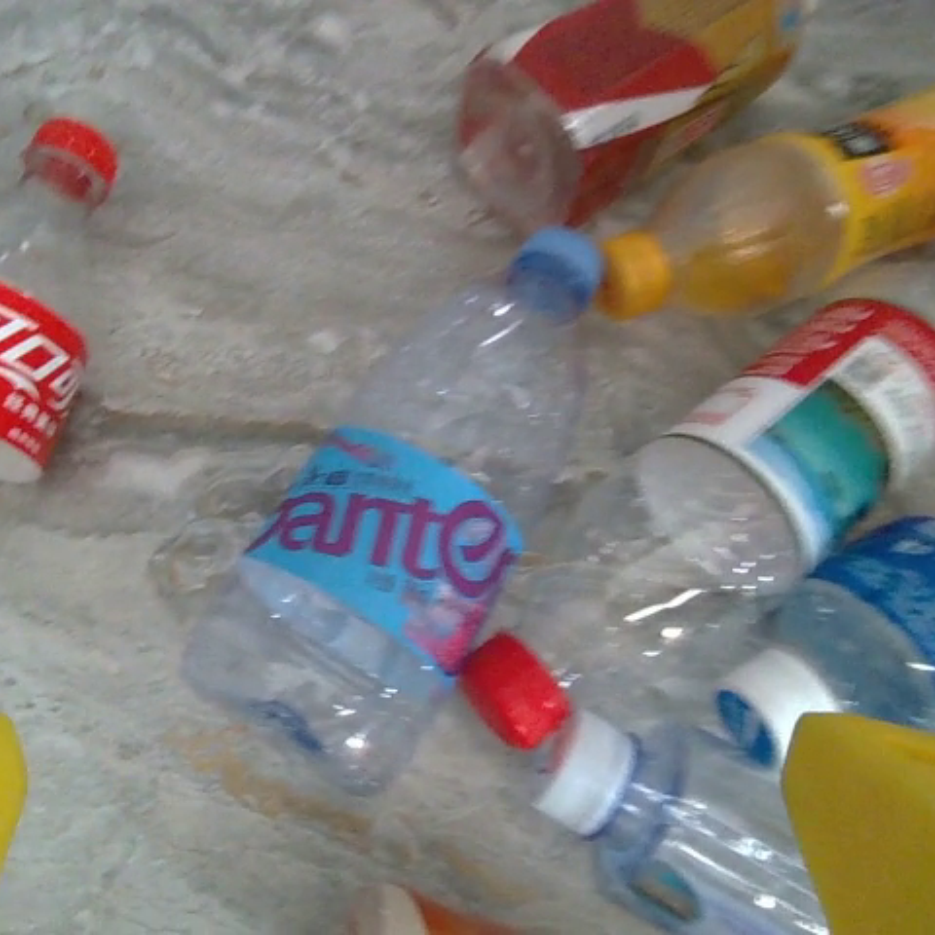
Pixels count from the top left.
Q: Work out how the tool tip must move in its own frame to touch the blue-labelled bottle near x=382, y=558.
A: left: 0.5cm; down: 3.4cm; forward: 9.9cm
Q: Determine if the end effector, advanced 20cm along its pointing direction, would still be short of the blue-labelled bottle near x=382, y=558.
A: no
